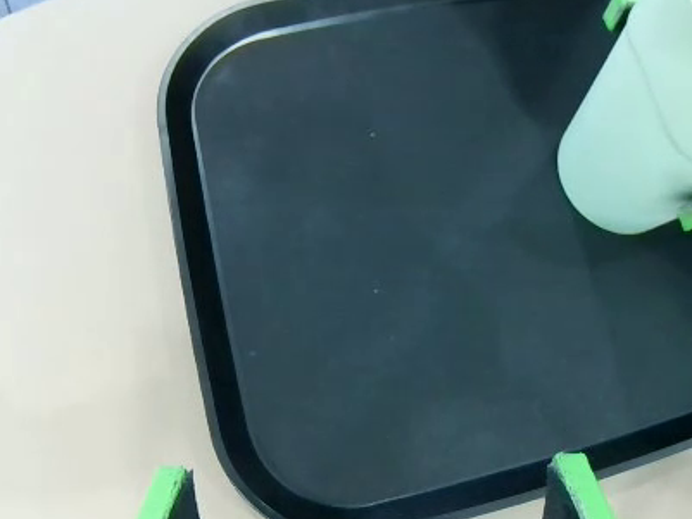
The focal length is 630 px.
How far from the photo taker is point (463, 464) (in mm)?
259

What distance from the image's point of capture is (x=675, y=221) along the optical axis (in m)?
0.287

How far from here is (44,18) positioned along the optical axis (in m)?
0.326

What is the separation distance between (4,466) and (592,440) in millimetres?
281

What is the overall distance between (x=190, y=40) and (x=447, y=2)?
5.43 inches

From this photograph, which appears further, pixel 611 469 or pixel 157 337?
pixel 157 337

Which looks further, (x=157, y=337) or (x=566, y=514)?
(x=157, y=337)

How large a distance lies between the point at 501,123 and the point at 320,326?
0.135 meters

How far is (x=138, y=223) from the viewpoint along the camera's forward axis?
0.292 m

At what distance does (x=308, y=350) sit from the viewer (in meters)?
0.273

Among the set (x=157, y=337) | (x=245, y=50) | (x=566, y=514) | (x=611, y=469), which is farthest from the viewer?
(x=245, y=50)

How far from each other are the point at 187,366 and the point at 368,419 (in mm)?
85

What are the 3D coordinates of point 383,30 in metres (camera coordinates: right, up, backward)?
(0.019, 0.121, -0.315)

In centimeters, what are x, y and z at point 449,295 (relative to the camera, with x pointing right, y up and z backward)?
(4.7, -1.6, -27.8)

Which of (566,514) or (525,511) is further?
(525,511)

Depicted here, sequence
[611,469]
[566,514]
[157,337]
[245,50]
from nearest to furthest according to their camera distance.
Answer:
[566,514] → [611,469] → [157,337] → [245,50]

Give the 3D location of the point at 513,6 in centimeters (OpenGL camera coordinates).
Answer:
(9.1, 14.2, -32.0)

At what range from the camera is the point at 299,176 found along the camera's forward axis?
293 millimetres

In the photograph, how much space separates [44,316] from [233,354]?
0.099m

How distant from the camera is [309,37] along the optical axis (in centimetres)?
31.4

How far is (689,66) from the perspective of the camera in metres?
0.152

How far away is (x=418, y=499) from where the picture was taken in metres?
0.256

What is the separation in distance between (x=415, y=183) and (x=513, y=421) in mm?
119
